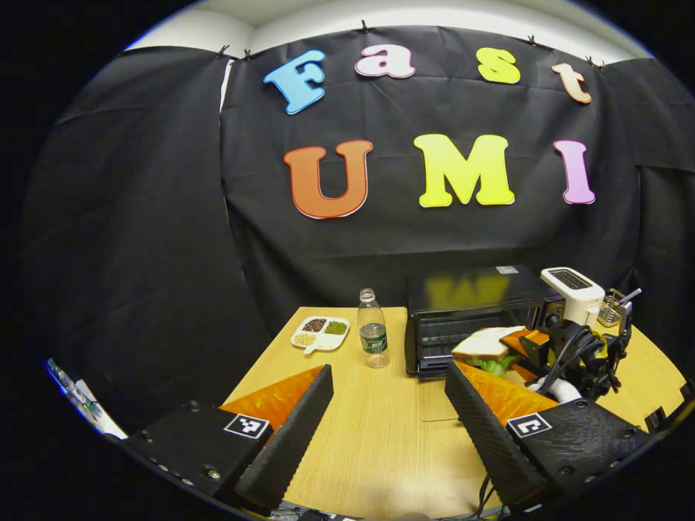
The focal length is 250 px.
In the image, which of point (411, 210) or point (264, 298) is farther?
point (264, 298)

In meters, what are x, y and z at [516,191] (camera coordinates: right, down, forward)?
(0.571, -0.281, 0.677)

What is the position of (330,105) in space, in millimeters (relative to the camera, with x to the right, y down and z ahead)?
(-88, -601, 693)

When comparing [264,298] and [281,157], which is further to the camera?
[264,298]

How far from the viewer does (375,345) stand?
47.5cm

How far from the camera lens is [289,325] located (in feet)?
2.356

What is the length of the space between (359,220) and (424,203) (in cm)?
22.1

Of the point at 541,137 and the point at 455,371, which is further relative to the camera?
the point at 541,137

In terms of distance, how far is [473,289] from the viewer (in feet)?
1.444

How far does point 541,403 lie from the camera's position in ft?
0.216

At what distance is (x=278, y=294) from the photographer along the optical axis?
0.920 m

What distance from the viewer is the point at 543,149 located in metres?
0.597

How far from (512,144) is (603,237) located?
0.562 m

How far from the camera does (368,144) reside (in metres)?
0.727

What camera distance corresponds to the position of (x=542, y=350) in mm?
209

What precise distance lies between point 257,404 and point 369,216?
0.752 metres

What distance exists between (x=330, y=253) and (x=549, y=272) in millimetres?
687
